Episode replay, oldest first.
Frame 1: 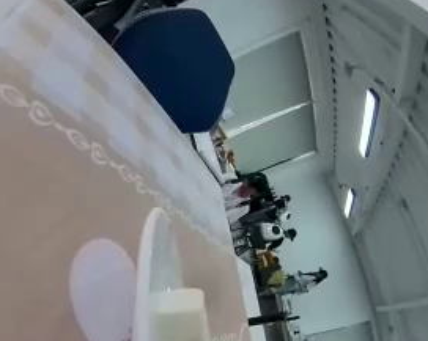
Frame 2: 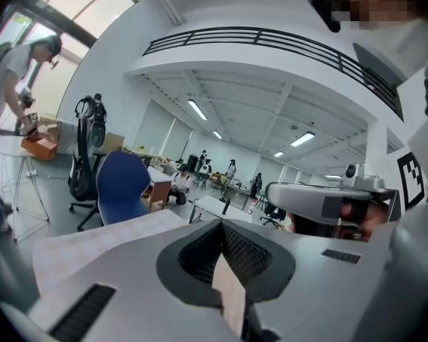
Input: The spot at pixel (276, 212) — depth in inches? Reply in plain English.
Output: The z-distance from the camera to the spot at pixel (276, 212) is 119.5 inches.
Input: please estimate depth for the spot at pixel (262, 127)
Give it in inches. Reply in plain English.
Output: Relative to the camera, the spot at pixel (262, 127) sits at a depth of 127.5 inches.
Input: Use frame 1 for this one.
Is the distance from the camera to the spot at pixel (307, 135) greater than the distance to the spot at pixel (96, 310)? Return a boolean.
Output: true
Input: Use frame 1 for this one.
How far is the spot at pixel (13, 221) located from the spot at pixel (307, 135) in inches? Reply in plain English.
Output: Between the spot at pixel (13, 221) and the spot at pixel (307, 135), the distance is 229.4 inches.
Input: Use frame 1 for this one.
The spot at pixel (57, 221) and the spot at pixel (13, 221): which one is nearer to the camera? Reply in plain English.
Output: Between the spot at pixel (57, 221) and the spot at pixel (13, 221), the lens is nearest to the spot at pixel (13, 221).
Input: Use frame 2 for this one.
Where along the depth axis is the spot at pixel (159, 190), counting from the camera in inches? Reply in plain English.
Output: Looking through the camera, the spot at pixel (159, 190) is about 61.6 inches away.
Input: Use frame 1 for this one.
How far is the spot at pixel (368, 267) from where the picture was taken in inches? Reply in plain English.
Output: From the lens, the spot at pixel (368, 267) is about 176.8 inches away.
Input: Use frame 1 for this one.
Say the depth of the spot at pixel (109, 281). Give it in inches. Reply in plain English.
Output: Relative to the camera, the spot at pixel (109, 281) sits at a depth of 4.4 inches.
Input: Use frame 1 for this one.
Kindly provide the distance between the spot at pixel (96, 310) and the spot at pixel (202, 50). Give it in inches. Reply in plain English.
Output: The segment joining the spot at pixel (96, 310) and the spot at pixel (202, 50) has a length of 33.8 inches.
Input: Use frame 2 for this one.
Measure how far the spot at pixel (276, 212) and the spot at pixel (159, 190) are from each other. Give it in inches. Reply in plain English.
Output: The direct distance between the spot at pixel (276, 212) and the spot at pixel (159, 190) works out to 124.4 inches.
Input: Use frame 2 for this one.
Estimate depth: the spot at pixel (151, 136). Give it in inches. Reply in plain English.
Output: Relative to the camera, the spot at pixel (151, 136) sits at a depth of 152.6 inches.
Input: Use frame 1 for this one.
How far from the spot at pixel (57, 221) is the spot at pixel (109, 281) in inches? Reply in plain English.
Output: Going straight from the spot at pixel (109, 281) to the spot at pixel (57, 221) covers 1.8 inches.
